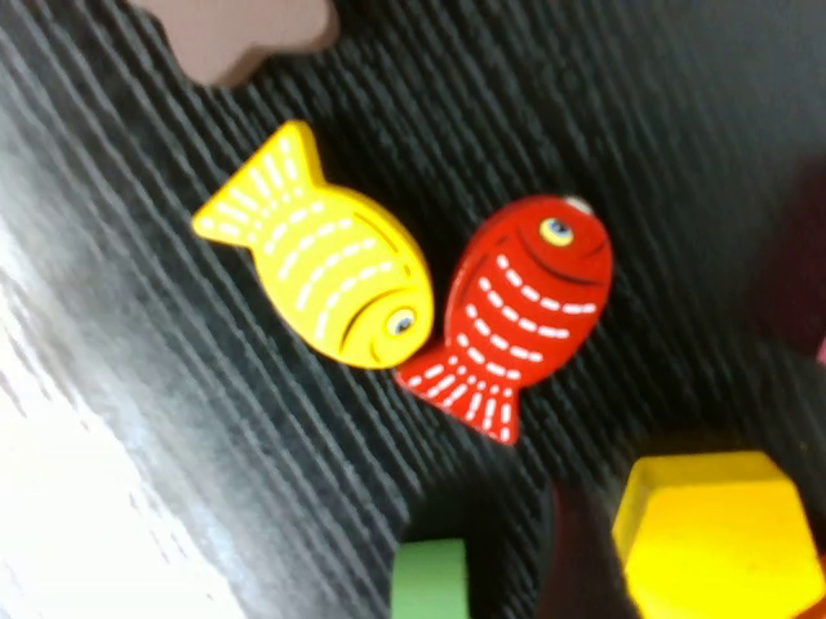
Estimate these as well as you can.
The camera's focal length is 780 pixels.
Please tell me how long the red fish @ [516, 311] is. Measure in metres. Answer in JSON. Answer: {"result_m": 0.040}
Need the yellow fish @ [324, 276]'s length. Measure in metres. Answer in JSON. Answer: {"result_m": 0.041}
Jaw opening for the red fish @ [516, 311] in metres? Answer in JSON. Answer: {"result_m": 0.023}
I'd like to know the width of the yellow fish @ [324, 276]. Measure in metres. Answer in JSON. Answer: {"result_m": 0.024}
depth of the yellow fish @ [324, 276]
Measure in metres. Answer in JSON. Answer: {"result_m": 0.125}
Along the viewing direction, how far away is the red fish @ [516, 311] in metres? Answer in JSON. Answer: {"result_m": 0.126}
